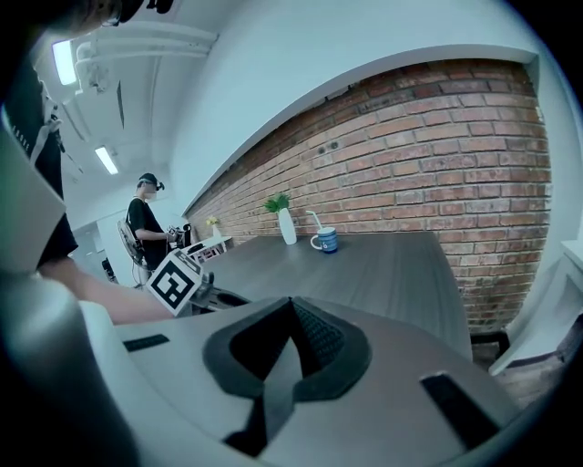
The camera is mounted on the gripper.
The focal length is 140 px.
Find the depth of the surface at (x=313, y=224). No need to be exact. Answer in a sentence.
Relative to the camera, the surface at (x=313, y=224) sits at a depth of 0.82 meters.
does the camera sit more than 4 meters from the surface at (x=221, y=213)
No.
Along the camera's depth axis, how much farther is the surface at (x=261, y=198) than the surface at (x=282, y=171)? No need to be exact. Answer in a sentence.
Behind the surface at (x=282, y=171), at a greater camera distance, sits the surface at (x=261, y=198), by 0.21 meters.
Give the depth of the surface at (x=299, y=206) relative to the camera. No need to be exact. Answer in a sentence.
From where the picture was taken, the surface at (x=299, y=206) is about 0.85 meters away.
What distance is the surface at (x=247, y=297) from the camera at? No need to be exact. Answer in a sentence.
Judging by eye, the surface at (x=247, y=297) is 0.41 meters from the camera.
What is the depth value of the surface at (x=369, y=153)? No need to be exact. Answer in a sentence.
From where the picture was taken, the surface at (x=369, y=153) is about 0.51 meters away.
